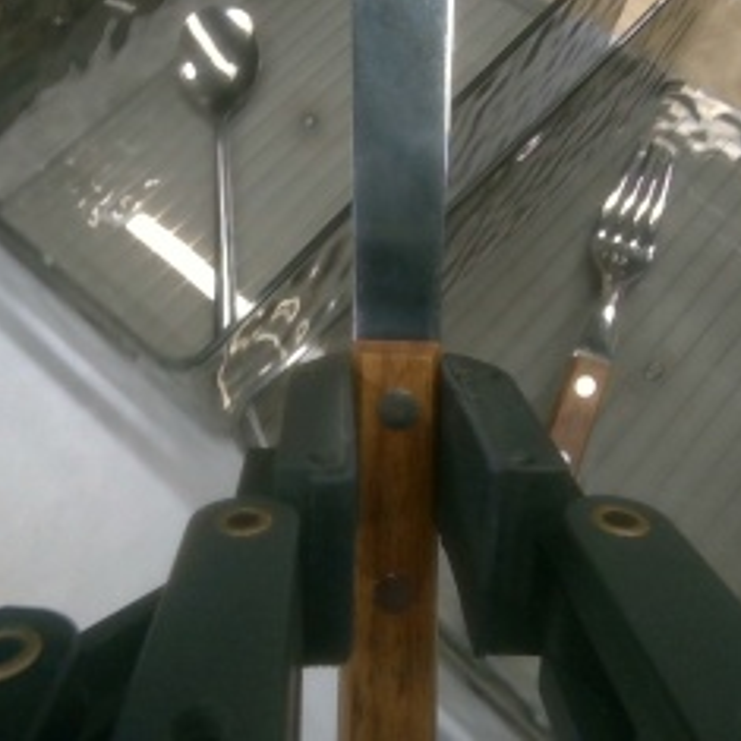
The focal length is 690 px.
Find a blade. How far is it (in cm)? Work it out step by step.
Position in the image: (395, 307)
Endpoints: (354, 162), (446, 162)
Apparent size = 446 − 354 = 92 px
True size ≈ 1.1 cm
Distance = focal length × true size ÷ apparent size = 690 × 1.1 ÷ 92 = 8.3 cm
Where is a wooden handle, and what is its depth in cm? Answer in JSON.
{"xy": [386, 682], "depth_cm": 8.7}
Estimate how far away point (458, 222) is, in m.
0.21
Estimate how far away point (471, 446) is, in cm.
7.5
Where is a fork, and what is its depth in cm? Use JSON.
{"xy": [632, 206], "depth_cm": 28.1}
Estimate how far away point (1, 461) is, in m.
0.25
